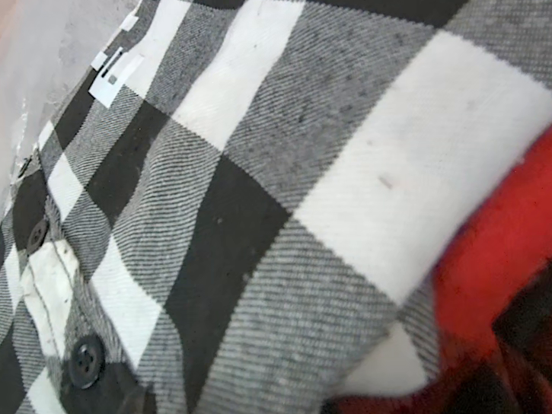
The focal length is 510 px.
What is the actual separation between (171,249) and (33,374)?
71 millimetres

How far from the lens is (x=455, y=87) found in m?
0.079

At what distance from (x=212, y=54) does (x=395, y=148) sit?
0.244 feet

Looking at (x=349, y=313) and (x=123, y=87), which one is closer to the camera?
(x=349, y=313)

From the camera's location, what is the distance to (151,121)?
0.149m

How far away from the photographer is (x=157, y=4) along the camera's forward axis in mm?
175

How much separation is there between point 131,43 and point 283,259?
0.128m

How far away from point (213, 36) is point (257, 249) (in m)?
0.076

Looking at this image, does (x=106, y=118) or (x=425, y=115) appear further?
(x=106, y=118)

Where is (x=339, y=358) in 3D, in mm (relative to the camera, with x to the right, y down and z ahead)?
(8, 18, 71)

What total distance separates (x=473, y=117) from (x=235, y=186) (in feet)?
0.154

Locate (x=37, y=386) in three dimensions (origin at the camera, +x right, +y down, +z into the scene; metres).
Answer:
(-0.067, 0.046, 0.146)

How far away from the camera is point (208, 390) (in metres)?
0.081

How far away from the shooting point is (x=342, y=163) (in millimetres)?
85

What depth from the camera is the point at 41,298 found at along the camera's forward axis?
166 mm

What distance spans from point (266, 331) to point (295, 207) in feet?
0.064

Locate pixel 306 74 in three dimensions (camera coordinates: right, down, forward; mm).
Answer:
(6, -26, 104)

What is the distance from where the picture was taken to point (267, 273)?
3.28 inches

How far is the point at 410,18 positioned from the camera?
9.1cm

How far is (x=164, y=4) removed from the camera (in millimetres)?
170
